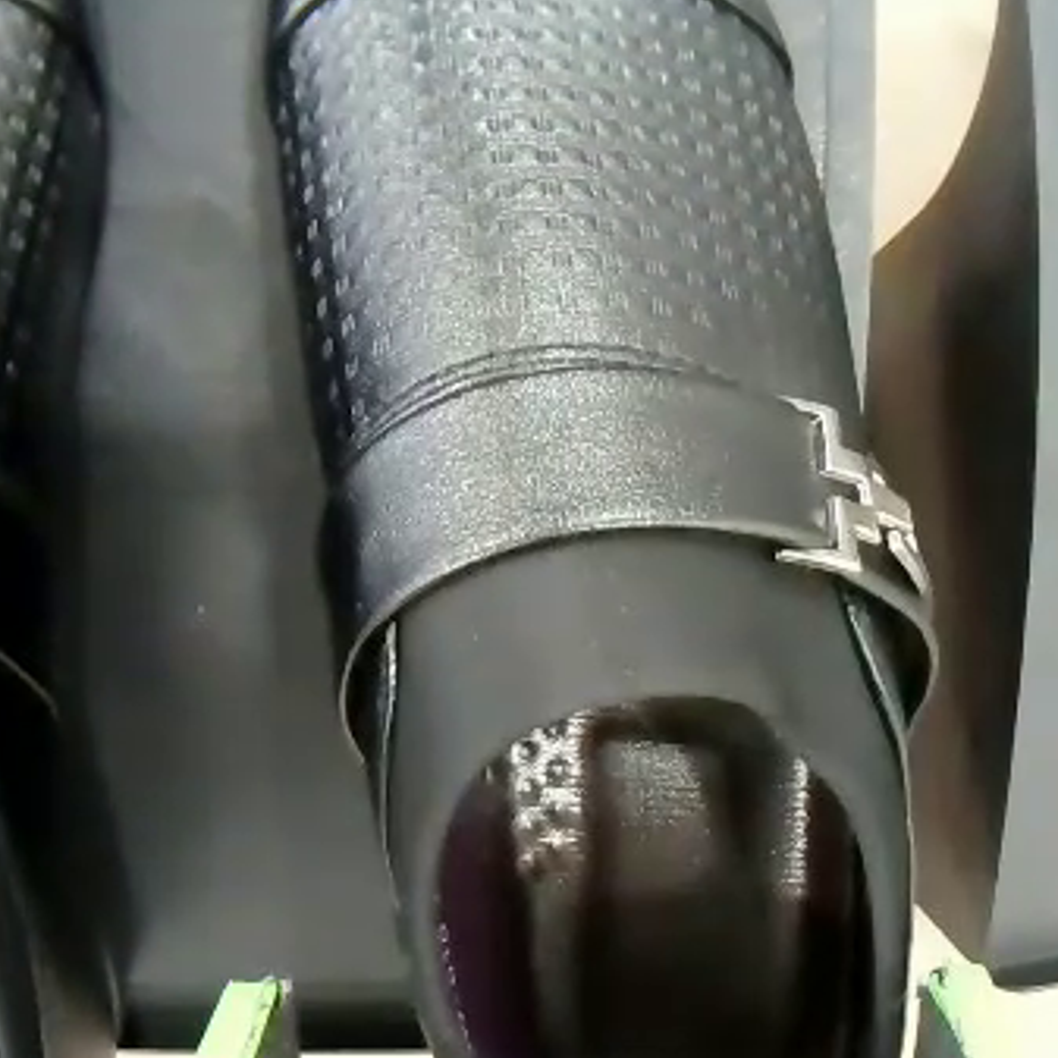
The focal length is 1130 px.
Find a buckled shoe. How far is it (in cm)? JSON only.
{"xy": [604, 554], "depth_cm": 11.6}
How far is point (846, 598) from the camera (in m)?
0.132
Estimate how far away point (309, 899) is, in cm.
22.9
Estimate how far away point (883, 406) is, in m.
0.283
